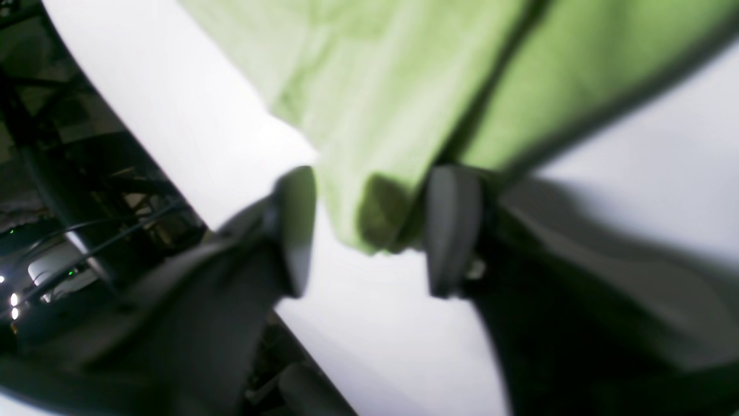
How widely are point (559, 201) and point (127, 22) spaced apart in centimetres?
36.7

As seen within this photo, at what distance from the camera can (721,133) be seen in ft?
0.271

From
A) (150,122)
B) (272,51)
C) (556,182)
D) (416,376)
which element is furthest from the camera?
(150,122)

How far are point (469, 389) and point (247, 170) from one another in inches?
8.99

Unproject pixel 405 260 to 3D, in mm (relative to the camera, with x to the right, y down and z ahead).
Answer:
(17, 29, 186)

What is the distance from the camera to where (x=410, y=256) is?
0.594 ft

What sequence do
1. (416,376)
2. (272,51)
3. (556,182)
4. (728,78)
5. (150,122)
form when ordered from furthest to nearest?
1. (150,122)
2. (416,376)
3. (272,51)
4. (556,182)
5. (728,78)

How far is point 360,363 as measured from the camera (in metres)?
0.291

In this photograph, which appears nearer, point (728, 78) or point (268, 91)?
point (728, 78)

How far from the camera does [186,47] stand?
9.00 inches

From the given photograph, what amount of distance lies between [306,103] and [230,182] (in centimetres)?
15.8

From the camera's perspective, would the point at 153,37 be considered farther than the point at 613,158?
Yes

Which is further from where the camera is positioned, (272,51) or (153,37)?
(153,37)

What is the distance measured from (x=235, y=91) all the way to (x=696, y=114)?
0.763ft

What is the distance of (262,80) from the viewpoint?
0.173 meters

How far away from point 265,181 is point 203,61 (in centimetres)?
9.4

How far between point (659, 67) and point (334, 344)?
0.304 meters

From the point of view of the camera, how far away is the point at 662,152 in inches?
3.65

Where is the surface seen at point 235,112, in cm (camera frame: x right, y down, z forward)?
(-10.2, -7.2, 22.8)

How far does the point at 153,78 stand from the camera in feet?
0.950

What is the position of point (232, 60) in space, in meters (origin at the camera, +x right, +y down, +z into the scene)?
(-0.083, -0.087, 0.181)

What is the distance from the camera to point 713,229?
3.65 inches

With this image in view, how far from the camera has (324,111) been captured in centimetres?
16.5
